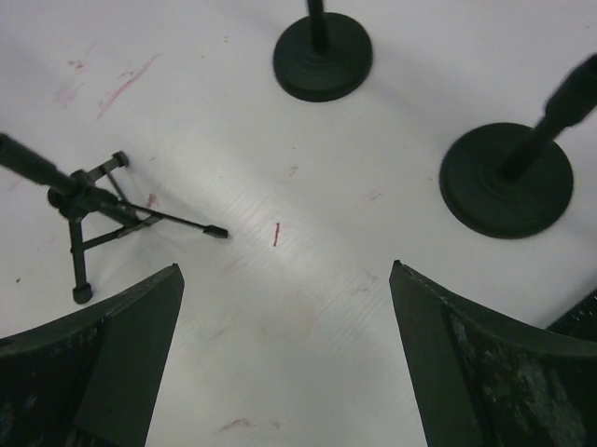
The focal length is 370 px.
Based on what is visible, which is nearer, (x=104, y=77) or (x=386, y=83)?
(x=386, y=83)

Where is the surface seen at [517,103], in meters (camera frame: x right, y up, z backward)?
(0.210, 0.119, -0.353)

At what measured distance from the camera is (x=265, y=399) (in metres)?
0.306

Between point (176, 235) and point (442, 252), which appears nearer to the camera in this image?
point (442, 252)

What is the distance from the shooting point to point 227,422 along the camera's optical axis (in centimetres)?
30.4

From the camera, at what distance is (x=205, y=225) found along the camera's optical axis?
357 mm

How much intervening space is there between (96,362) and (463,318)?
0.289ft

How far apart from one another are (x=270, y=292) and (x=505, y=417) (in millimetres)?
274

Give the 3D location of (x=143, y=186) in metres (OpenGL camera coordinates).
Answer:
(-0.168, 0.041, -0.388)

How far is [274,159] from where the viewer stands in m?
0.374

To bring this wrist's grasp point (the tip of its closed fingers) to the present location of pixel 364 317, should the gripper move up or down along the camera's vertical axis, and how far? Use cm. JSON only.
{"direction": "down", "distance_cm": 5.9}

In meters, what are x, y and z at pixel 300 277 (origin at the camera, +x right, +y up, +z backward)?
(0.000, -0.048, -0.332)

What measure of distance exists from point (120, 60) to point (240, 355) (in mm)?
385

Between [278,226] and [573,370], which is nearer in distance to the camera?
[573,370]

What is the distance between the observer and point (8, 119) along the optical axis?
44.9cm

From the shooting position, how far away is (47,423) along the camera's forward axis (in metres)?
0.070

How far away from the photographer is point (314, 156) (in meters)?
0.368

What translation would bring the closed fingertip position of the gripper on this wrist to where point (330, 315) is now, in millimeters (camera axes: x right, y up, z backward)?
(32, -58, -169)

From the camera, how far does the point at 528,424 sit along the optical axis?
64 millimetres

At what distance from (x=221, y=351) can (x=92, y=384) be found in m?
0.251

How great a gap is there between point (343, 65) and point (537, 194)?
0.222 m

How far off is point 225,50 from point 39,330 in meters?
0.416

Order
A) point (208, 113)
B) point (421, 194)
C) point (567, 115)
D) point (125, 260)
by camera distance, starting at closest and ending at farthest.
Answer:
point (567, 115) → point (421, 194) → point (125, 260) → point (208, 113)

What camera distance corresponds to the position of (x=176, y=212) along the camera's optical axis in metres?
0.373

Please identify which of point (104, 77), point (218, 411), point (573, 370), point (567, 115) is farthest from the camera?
point (104, 77)

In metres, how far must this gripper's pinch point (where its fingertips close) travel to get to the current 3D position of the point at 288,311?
0.185

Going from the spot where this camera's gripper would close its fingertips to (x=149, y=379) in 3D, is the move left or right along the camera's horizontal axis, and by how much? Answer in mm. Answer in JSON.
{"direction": "left", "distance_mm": 42}
